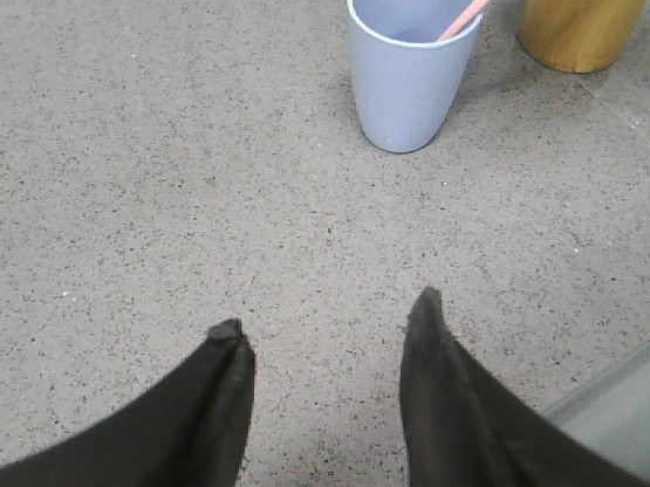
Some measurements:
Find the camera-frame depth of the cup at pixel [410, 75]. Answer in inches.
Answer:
13 in.
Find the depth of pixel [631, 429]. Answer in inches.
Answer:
12 in.
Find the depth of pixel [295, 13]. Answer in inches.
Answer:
19 in.
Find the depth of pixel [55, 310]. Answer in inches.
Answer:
14 in.
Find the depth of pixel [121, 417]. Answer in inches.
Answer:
3 in.
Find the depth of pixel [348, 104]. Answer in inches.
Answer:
17 in.
